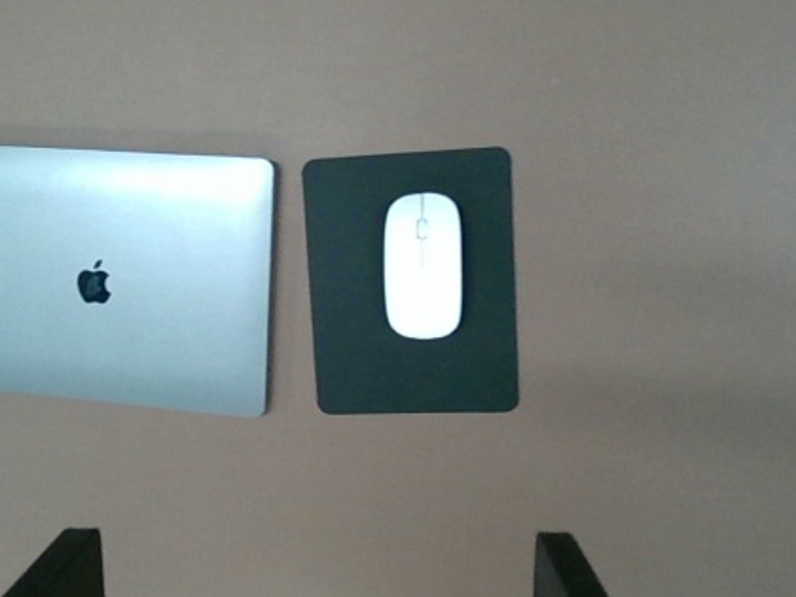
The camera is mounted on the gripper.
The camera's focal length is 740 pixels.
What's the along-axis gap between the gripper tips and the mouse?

about 40.9 centimetres

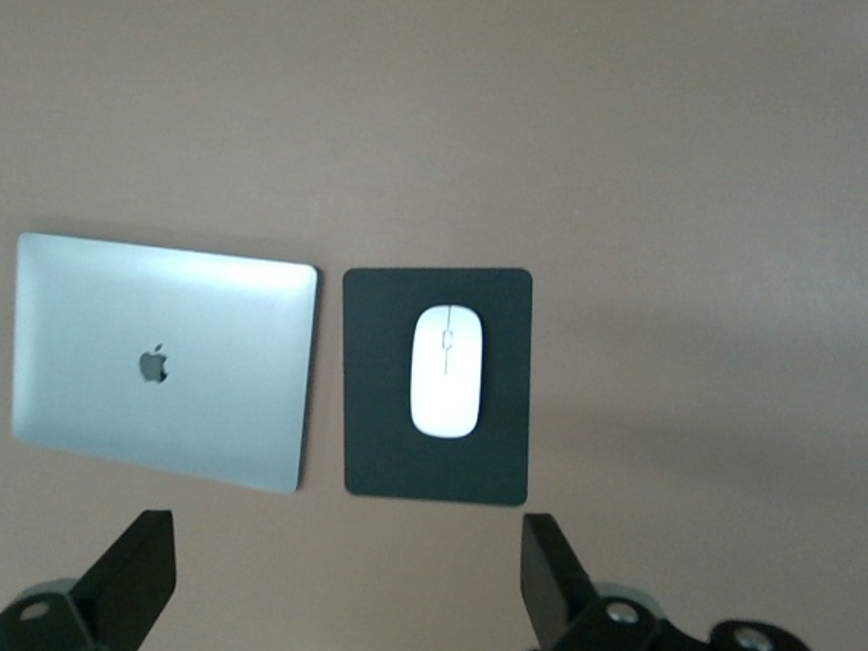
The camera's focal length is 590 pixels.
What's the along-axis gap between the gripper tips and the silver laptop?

about 39.3 centimetres

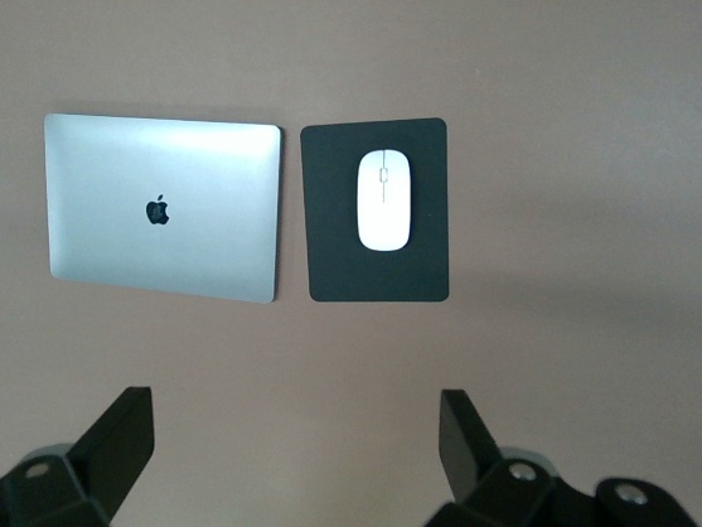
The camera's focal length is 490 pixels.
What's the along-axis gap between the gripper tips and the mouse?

about 38.5 centimetres

